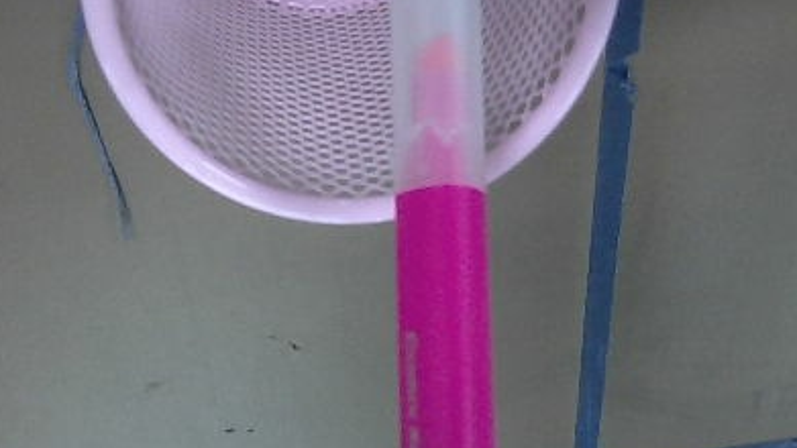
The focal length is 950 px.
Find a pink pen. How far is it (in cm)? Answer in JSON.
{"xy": [447, 404], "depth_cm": 14.5}
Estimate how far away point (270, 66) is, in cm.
22.1
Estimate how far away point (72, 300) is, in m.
0.311
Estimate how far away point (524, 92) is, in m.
0.184
